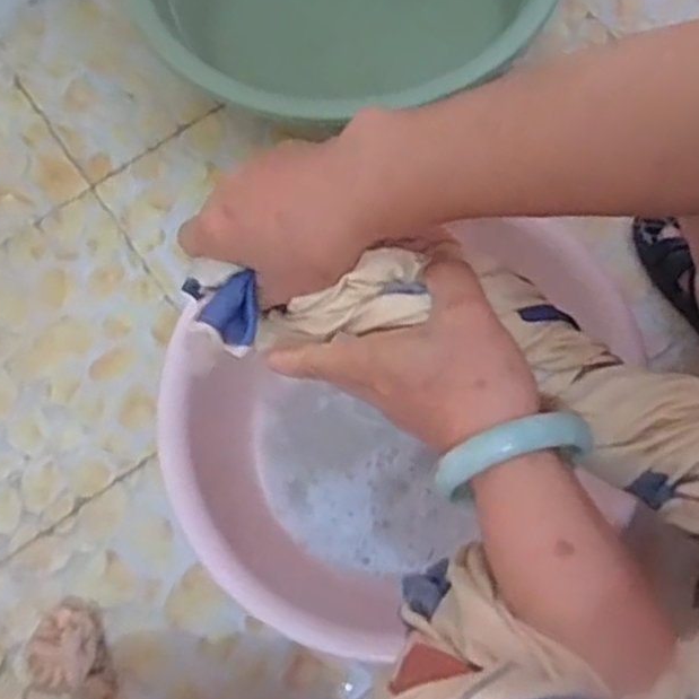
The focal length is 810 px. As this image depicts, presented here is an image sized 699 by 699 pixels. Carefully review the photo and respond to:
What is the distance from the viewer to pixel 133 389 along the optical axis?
0.827 metres

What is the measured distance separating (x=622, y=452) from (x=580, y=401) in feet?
0.099

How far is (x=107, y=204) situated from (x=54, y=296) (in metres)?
0.113

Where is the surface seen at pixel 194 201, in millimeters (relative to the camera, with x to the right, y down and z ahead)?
(-162, -159, 871)

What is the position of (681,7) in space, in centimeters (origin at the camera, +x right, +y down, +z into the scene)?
(39.1, -40.3, 89.5)

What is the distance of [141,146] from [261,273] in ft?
1.790

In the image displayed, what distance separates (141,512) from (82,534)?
0.056 m

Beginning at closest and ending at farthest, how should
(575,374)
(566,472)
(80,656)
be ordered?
(566,472)
(575,374)
(80,656)

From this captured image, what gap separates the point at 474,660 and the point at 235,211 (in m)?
0.239

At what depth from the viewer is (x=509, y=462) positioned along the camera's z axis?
13.35 inches

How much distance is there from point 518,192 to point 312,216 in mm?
102

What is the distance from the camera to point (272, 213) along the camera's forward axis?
0.406 m

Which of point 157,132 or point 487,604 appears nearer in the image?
point 487,604

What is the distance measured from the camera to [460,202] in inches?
14.46

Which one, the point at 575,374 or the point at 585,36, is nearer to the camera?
the point at 575,374

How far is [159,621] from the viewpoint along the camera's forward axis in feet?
2.484

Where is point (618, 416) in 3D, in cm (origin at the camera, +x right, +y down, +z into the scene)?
(12.7, 3.1, 37.5)

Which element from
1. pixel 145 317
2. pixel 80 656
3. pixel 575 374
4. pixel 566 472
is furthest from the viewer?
pixel 145 317

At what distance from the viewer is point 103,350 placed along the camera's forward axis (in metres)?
0.840

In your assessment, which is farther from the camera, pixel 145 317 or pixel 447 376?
pixel 145 317

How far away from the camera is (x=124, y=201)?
0.889m

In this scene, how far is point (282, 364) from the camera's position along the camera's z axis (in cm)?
43.4

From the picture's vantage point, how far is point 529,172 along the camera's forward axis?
343 mm
